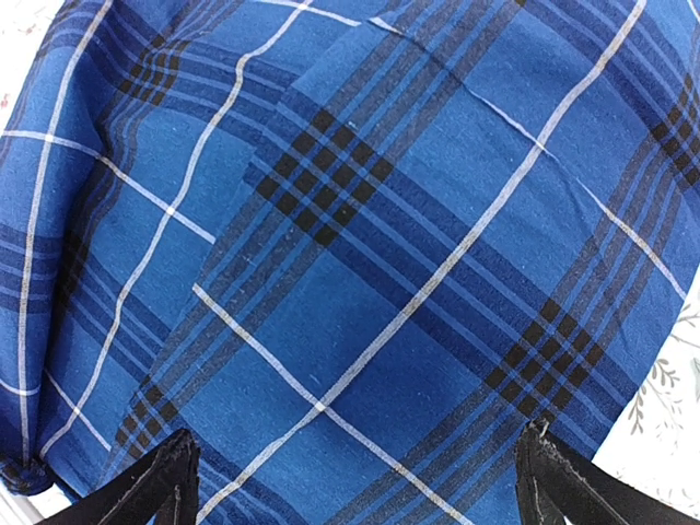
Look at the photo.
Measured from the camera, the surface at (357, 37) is 11.5 cm away.
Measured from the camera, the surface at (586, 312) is 11.7 cm away.
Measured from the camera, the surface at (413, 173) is 12.4 cm away.
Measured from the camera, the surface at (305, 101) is 12.0 cm away.
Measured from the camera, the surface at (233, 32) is 15.8 cm away.
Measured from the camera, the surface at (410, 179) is 12.5 cm away.
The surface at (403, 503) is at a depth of 11.2 cm.
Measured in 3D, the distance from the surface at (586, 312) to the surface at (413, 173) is 8.1 cm.
